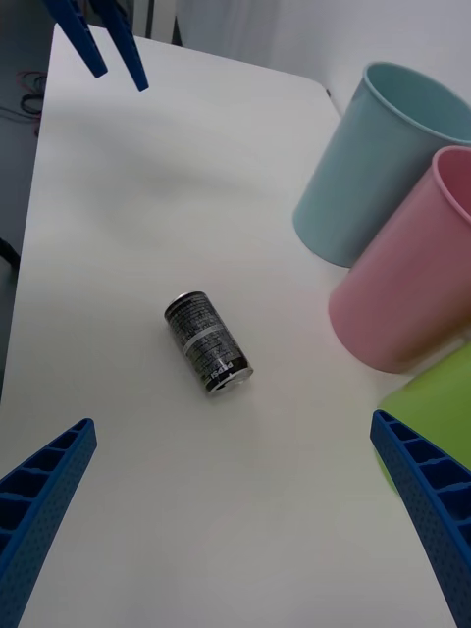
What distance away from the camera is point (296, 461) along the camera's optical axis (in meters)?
0.390

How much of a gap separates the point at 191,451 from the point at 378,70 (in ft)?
1.658

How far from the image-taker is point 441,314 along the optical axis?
39.0 cm

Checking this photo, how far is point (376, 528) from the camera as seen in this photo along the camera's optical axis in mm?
375

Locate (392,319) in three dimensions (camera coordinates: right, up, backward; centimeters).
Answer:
(17.8, -0.3, -42.5)

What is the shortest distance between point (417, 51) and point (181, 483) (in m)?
0.802

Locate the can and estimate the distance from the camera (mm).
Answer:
(206, 342), 379 mm

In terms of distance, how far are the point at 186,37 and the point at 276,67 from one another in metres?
1.607

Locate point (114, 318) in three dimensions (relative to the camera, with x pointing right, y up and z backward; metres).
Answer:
(-0.127, -0.002, -0.418)

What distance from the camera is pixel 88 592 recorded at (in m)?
0.284

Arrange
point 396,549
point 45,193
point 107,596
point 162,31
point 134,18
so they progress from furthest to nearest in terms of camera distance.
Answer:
1. point 134,18
2. point 162,31
3. point 45,193
4. point 396,549
5. point 107,596

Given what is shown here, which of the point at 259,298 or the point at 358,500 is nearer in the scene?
the point at 358,500

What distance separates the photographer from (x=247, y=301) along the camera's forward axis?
19.20 inches

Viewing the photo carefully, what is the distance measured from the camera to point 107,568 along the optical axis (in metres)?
0.295

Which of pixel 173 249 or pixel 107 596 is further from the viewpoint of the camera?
pixel 173 249

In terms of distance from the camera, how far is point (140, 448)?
1.154 ft

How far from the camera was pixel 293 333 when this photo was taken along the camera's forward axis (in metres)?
0.481

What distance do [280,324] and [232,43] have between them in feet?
5.285
